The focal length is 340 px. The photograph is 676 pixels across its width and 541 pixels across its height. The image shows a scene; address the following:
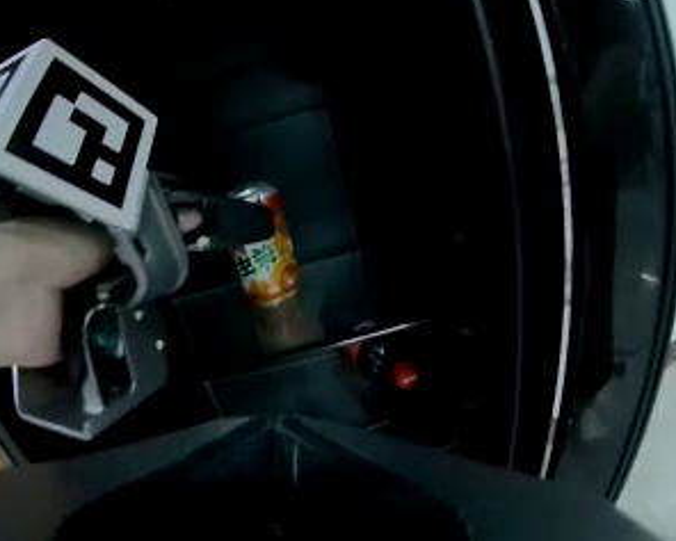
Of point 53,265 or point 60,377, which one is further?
point 60,377

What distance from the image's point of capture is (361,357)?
390mm

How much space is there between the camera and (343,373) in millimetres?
472

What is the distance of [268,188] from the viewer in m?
0.327

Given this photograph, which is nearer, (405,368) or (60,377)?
(60,377)

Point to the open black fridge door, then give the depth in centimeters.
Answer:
[572, 138], 12.5 centimeters

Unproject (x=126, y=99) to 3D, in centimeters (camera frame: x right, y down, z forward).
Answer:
(-9.2, -7.6, 12.5)

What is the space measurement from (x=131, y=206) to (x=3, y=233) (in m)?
0.052

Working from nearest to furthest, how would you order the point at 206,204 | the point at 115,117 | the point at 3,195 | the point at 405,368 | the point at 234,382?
the point at 3,195, the point at 115,117, the point at 206,204, the point at 405,368, the point at 234,382

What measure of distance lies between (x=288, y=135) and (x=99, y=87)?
0.979 ft

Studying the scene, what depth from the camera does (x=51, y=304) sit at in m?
0.111

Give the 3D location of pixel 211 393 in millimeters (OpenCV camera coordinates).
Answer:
(-178, 180, 460)

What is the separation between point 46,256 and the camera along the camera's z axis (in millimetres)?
105

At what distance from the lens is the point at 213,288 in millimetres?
432

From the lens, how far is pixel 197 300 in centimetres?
43.3

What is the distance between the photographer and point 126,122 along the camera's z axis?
124 millimetres

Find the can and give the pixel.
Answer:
[263, 247]

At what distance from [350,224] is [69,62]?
35.5cm
